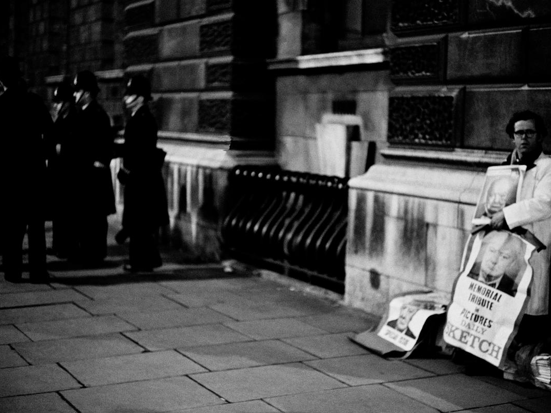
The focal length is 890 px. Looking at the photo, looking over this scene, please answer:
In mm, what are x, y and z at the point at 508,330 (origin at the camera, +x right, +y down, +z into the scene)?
(1342, 711, 5118)

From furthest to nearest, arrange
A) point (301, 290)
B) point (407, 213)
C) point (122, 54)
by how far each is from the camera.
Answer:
point (122, 54) > point (301, 290) > point (407, 213)

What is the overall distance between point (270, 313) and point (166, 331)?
1023 millimetres

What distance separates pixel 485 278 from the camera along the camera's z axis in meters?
5.34

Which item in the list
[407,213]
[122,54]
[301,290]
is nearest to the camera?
[407,213]

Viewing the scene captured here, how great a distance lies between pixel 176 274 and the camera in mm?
8619

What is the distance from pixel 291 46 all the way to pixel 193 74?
155 cm

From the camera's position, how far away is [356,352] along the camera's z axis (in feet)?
19.2

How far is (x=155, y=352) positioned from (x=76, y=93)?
13.5 ft

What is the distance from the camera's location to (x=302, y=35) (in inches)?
354

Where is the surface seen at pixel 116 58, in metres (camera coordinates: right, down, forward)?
(-2.56, -2.39, 14.34)

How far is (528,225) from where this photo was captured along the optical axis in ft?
17.1

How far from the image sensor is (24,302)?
7.10 metres

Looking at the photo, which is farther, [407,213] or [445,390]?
[407,213]

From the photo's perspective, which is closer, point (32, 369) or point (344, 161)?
point (32, 369)

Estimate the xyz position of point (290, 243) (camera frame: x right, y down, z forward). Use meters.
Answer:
(0.14, 0.34, 8.13)

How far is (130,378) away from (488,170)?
2.48m

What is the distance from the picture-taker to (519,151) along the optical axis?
5.32 meters

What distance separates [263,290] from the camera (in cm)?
795

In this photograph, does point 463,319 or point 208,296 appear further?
point 208,296

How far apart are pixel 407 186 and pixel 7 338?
10.0 feet

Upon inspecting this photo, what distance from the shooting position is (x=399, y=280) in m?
6.76

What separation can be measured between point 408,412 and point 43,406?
1888 millimetres
